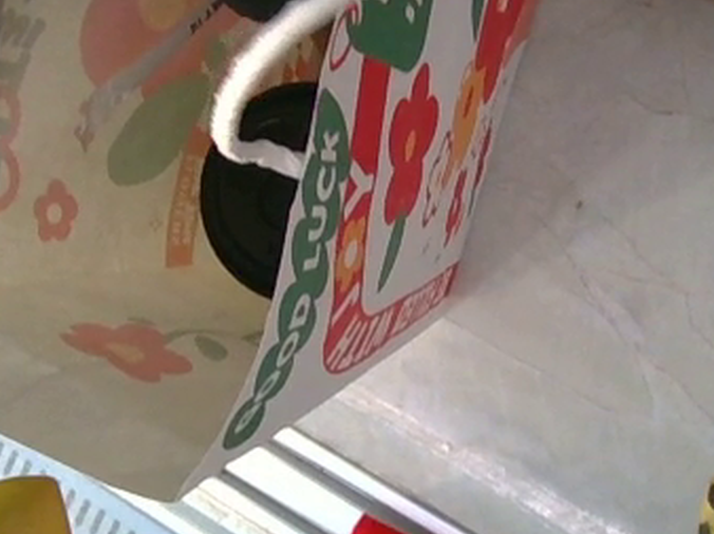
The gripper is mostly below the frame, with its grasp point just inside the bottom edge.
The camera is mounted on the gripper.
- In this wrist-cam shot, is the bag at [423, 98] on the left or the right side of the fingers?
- Right.
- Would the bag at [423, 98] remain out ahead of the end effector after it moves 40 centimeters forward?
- No.
